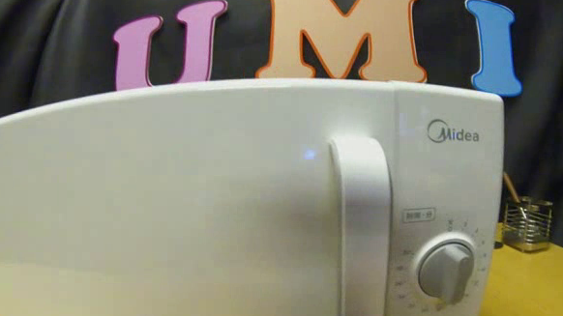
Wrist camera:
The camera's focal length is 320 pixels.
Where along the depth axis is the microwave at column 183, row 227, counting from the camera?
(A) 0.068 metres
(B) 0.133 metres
B

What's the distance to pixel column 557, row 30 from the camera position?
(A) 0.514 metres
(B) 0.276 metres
A

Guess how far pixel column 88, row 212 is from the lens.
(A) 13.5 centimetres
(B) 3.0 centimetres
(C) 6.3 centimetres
A

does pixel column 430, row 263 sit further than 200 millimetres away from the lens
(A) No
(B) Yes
A

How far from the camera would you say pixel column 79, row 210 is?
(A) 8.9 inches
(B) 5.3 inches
B

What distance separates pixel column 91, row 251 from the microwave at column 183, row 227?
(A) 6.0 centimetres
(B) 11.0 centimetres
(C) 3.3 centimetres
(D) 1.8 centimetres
A

